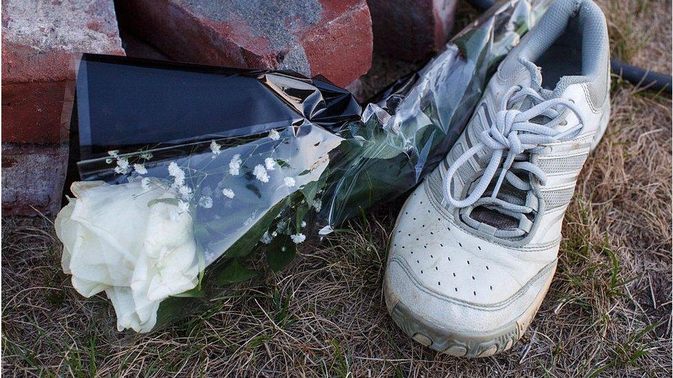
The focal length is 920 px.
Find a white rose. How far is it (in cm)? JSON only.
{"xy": [127, 248], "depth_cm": 53.5}
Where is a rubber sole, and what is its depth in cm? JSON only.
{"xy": [460, 338], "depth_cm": 57.9}
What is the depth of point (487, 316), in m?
0.585
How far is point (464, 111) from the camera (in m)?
0.708
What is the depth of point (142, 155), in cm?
55.0
